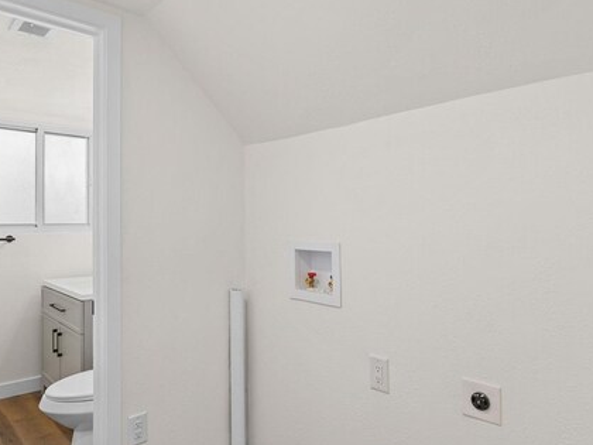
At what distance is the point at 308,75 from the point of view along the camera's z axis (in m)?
1.69

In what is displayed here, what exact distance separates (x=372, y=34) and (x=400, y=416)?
128 cm

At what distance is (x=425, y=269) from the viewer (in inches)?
60.4

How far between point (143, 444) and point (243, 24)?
1712 mm

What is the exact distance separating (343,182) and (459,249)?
52cm

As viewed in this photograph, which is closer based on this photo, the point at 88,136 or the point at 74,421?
the point at 74,421

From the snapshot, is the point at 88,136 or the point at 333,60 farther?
the point at 88,136

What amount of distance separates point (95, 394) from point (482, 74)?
5.85 feet

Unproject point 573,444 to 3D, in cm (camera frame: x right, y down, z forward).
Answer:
(72, 58, 124)

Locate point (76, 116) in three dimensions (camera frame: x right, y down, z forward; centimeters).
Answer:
(-169, -82, 343)

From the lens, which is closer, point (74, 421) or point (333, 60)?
point (333, 60)

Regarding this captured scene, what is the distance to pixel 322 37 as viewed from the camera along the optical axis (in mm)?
1545

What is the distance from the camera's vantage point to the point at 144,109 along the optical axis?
74.0 inches

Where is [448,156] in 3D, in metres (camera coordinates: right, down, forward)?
(0.48, -0.21, 1.47)

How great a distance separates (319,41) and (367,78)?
207 millimetres

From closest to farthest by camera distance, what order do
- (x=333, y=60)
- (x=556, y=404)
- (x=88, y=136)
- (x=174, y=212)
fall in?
(x=556, y=404) < (x=333, y=60) < (x=174, y=212) < (x=88, y=136)

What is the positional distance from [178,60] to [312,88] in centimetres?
68

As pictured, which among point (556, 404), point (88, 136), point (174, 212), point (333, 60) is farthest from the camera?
point (88, 136)

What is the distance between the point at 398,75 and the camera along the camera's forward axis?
4.89ft

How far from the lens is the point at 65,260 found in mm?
3456

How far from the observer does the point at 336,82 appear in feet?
5.38

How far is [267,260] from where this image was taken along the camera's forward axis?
2136 millimetres

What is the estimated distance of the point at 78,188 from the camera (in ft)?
11.9
